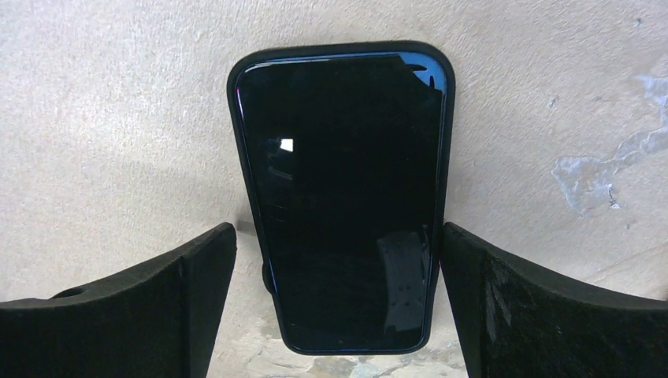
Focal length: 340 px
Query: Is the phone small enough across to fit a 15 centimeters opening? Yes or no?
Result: yes
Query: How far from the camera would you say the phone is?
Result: It's roughly 11.9 centimeters from the lens.
